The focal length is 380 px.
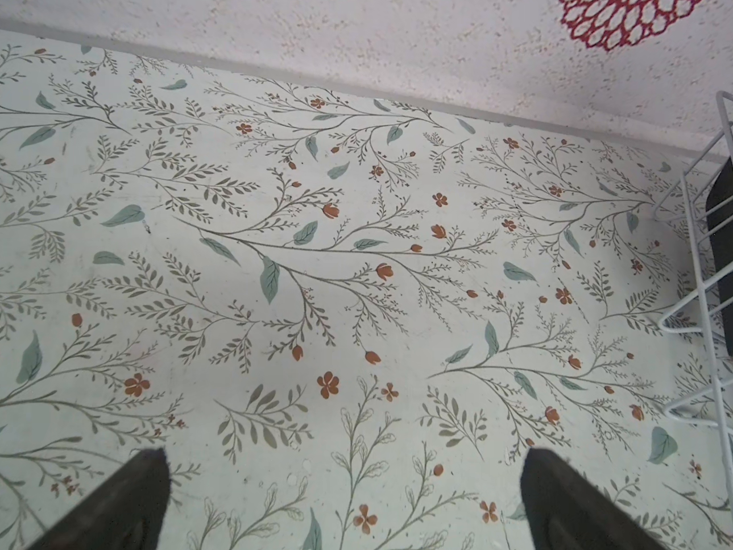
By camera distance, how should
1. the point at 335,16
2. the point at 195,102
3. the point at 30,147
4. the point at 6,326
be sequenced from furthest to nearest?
the point at 335,16, the point at 195,102, the point at 30,147, the point at 6,326

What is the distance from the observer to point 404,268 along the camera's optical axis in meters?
0.342

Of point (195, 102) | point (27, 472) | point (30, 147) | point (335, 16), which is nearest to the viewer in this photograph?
point (27, 472)

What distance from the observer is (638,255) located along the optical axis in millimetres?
420

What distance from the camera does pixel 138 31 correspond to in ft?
1.378

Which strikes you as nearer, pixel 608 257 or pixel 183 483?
pixel 183 483

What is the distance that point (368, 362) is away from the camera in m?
0.292

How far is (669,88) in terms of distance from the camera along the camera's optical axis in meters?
0.518

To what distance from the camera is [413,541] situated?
0.803ft

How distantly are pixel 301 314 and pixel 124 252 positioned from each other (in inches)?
5.69

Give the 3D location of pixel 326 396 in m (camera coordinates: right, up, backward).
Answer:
(-0.030, -0.079, -0.273)

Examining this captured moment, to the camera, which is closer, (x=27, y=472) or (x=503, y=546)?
(x=27, y=472)

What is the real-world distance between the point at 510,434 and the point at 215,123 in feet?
1.222

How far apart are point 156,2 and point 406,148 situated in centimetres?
31.7

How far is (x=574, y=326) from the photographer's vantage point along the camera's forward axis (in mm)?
354

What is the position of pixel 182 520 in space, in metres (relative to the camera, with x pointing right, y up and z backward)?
(-0.106, -0.131, -0.221)

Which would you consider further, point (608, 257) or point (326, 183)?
point (608, 257)

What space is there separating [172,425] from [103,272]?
0.400 ft

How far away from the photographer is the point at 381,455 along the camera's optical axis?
26.3cm

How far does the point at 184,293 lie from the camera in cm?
28.4

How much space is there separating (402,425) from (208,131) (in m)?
0.310

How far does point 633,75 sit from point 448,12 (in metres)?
0.265

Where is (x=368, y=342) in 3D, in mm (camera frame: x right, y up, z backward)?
(-1, -48, -300)
